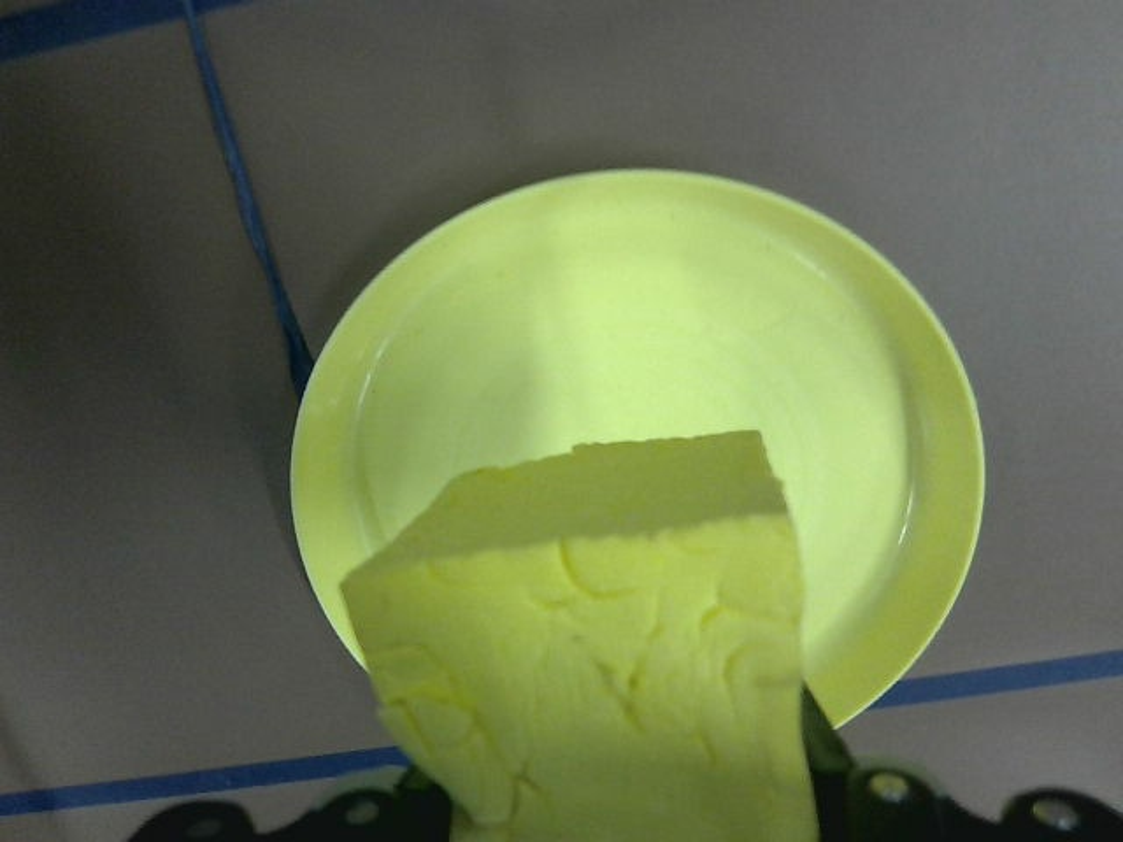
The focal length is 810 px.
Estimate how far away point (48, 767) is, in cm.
29.8
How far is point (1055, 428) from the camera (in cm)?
24.7
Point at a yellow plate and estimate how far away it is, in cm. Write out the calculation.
Pixel: (618, 306)
Opposite edges: (309, 385), (981, 478)
Apparent size = √((981 − 309)² + (478 − 385)²) = 678 px
Actual size ≈ 20.0 cm
Distance from the camera = focal length × actual size ÷ apparent size = 810 × 20.0 ÷ 678 = 23.9 cm
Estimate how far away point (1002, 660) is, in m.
0.277
